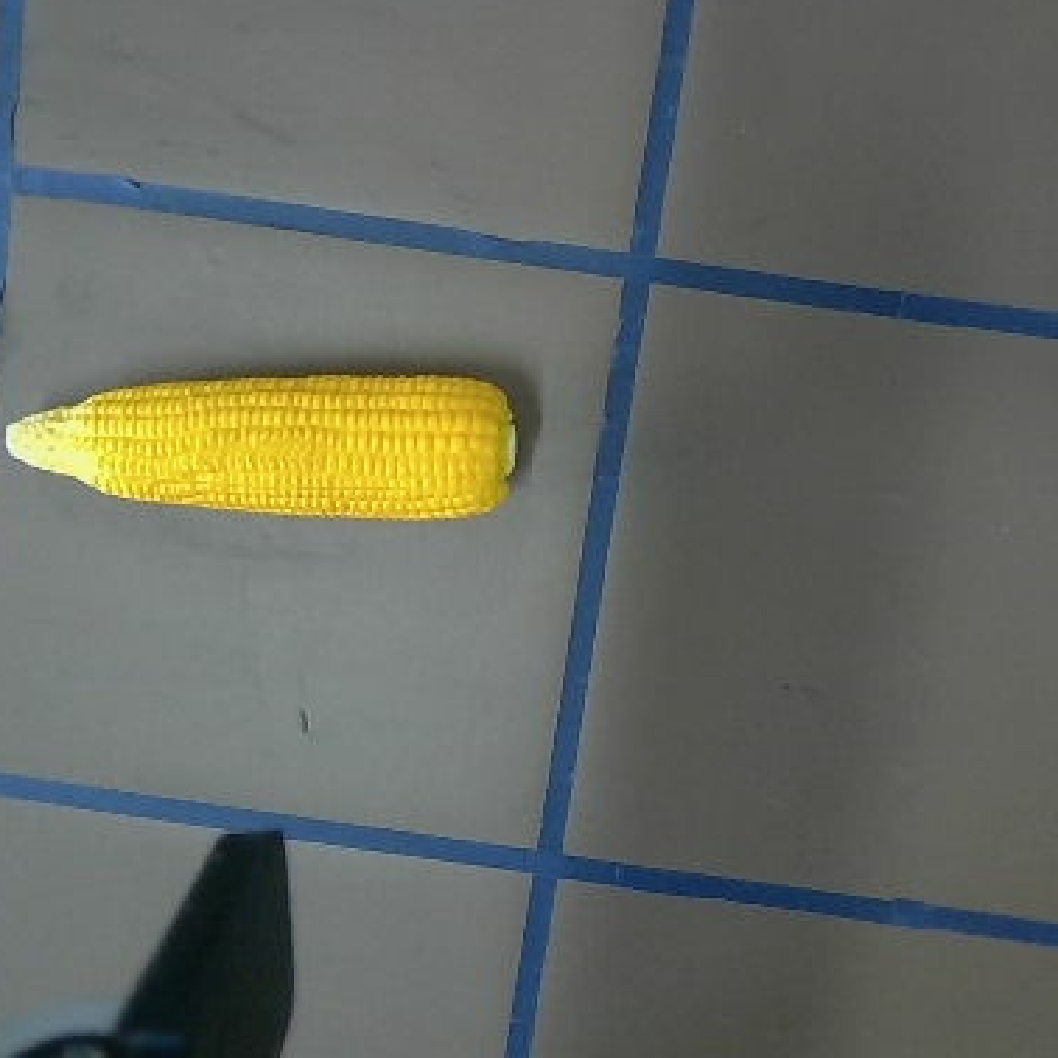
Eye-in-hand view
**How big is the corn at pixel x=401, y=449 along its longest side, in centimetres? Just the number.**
18.3

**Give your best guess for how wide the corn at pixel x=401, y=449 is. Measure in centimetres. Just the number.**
4.6

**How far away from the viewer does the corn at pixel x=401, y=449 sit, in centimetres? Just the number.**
44.6

